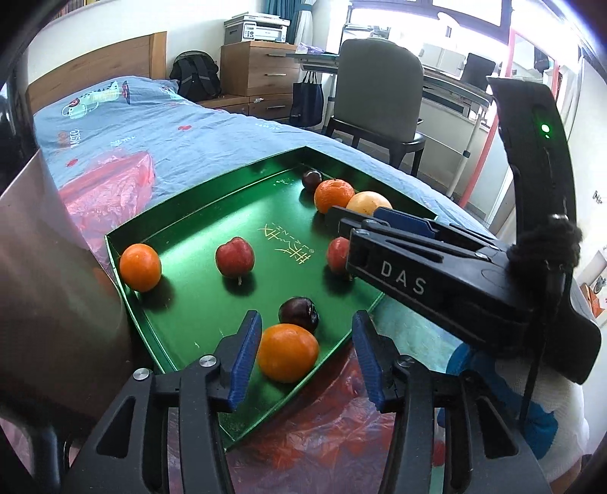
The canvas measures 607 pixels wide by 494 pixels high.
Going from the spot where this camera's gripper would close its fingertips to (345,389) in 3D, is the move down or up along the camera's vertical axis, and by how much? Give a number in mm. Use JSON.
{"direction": "down", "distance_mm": 46}

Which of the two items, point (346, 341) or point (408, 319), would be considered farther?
point (408, 319)

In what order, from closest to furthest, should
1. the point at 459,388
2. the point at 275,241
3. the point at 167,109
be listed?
the point at 459,388 → the point at 275,241 → the point at 167,109

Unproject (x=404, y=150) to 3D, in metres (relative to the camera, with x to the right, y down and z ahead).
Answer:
(0.443, -0.470, 0.892)

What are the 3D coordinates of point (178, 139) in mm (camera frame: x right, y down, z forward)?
(-281, -262, 419)

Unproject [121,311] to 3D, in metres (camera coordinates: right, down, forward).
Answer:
(-0.124, 0.037, 0.118)

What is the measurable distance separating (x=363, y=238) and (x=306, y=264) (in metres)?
0.123

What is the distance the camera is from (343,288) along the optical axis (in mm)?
197

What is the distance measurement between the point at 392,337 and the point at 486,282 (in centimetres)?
11.5

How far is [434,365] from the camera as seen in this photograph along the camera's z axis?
0.497 ft

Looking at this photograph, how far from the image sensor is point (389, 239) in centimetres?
9.5

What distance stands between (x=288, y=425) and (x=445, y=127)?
65.26 inches

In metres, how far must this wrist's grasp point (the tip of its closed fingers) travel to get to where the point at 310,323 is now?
0.024

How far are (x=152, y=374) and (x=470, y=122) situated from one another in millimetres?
1675

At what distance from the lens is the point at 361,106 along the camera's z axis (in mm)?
865

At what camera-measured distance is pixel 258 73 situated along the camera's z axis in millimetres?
1190

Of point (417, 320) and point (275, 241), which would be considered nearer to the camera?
point (417, 320)

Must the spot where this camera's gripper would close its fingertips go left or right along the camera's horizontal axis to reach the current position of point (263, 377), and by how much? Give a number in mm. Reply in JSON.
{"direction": "left", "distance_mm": 27}

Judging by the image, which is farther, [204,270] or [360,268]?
[204,270]

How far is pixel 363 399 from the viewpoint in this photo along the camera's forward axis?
0.122 metres

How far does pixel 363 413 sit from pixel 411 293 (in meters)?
0.088

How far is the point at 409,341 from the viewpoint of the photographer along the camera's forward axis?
16.2 centimetres

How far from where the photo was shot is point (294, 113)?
1.387 metres

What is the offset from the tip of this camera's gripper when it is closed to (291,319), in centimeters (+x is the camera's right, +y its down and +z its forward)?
(-0.8, 0.6, 2.0)

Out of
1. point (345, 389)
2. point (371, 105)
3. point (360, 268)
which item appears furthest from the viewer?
point (371, 105)

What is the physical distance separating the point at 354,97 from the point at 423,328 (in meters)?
1.040

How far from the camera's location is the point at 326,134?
1.077 meters
